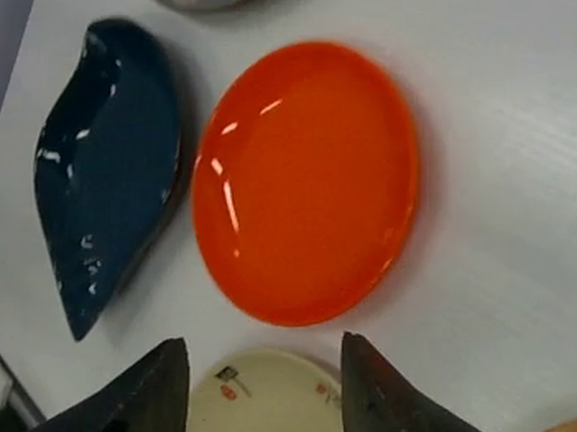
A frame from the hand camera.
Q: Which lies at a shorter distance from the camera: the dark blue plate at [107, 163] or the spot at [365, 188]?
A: spot at [365, 188]
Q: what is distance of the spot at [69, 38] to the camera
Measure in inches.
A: 21
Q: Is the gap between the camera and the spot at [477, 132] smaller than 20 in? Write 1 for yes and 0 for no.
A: 1
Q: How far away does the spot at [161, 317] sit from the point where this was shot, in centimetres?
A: 43
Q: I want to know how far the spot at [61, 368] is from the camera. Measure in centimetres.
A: 49
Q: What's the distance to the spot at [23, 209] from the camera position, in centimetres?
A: 55
